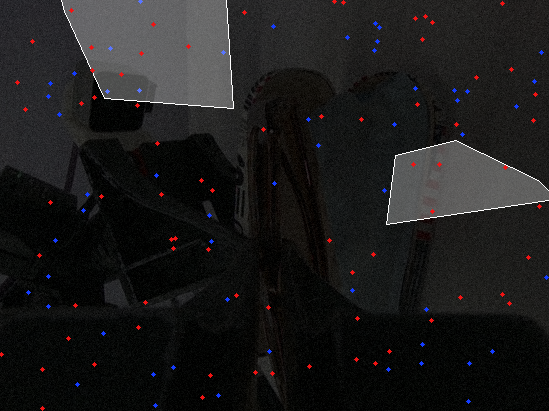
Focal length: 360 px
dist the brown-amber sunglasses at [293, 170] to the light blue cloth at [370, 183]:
7.0 cm
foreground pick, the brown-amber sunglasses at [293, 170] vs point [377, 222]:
The brown-amber sunglasses at [293, 170]
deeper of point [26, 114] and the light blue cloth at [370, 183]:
Point [26, 114]
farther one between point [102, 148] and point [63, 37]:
Point [63, 37]
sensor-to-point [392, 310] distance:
19.6 cm
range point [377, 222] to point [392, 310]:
4.9 cm
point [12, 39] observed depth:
49.0 cm
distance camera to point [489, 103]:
13.9 cm
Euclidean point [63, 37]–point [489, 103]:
58.2 cm
